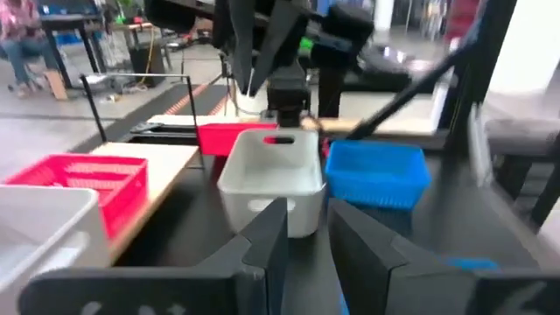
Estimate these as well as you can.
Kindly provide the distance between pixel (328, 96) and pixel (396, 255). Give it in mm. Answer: 976 mm
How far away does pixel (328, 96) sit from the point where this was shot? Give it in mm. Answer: 998 mm
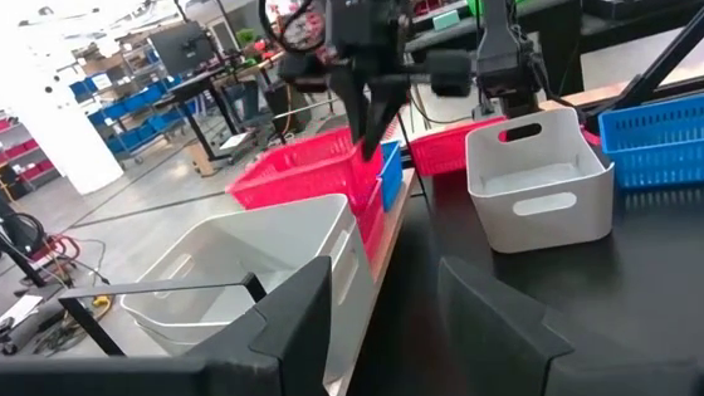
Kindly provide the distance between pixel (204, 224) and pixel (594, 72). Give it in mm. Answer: 962 mm
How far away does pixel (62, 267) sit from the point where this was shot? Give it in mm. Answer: 3320 mm
